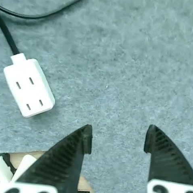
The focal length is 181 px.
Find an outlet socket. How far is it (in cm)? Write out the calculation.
Position in the image: (29, 86)
Opposite edges: (15, 55), (40, 113)
Size in pixels = √((40 − 15)² + (113 − 55)²) = 63 px
Actual size ≈ 5.7 cm
Depth = focal length × actual size ÷ size in pixels = 181 × 5.7 ÷ 63 = 16.4 cm
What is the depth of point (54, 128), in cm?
19.4
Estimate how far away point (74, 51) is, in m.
0.18
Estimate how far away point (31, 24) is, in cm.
16.6
